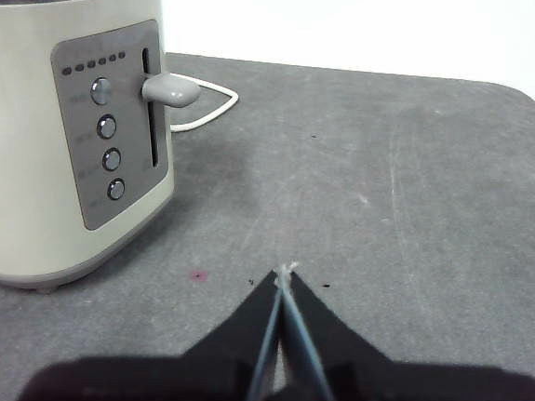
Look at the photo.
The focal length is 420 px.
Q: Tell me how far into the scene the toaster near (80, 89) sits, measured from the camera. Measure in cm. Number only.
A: 21.4
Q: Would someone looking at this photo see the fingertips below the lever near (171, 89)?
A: yes
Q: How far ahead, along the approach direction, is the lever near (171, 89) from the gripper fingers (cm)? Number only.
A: 14.1
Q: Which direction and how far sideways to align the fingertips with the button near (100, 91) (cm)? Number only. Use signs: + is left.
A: 10.1
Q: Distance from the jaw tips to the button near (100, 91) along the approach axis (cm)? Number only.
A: 11.7
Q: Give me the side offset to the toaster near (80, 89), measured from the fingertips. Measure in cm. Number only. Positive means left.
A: 10.6
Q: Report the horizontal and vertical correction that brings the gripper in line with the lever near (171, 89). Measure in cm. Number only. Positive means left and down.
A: 6.9, -4.2
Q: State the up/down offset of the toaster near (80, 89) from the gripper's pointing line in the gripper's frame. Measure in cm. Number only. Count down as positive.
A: -4.6
